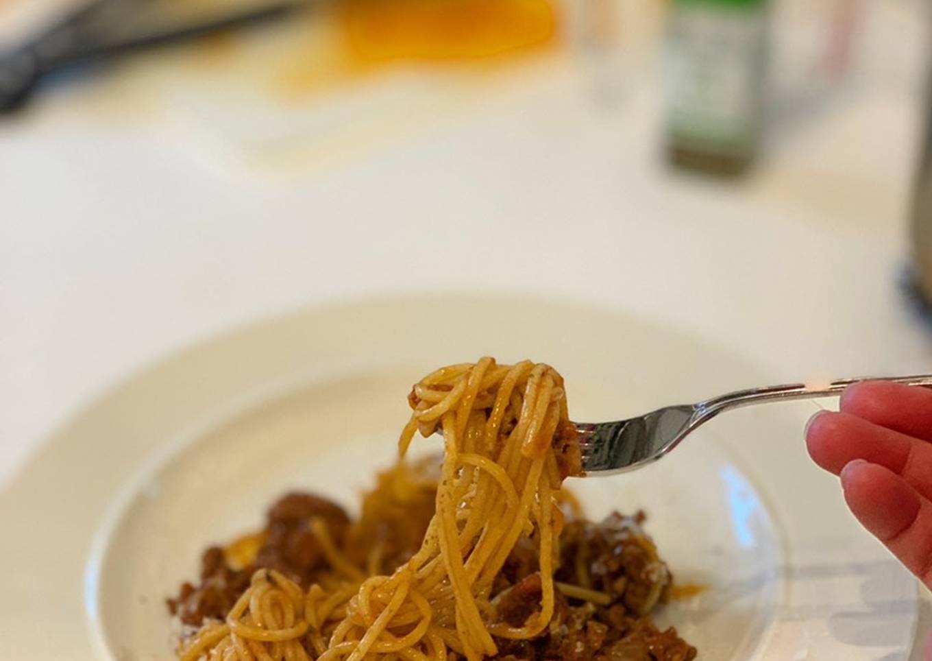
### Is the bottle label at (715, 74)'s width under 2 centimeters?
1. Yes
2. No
2

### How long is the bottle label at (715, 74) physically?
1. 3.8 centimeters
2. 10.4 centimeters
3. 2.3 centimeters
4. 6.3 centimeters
4

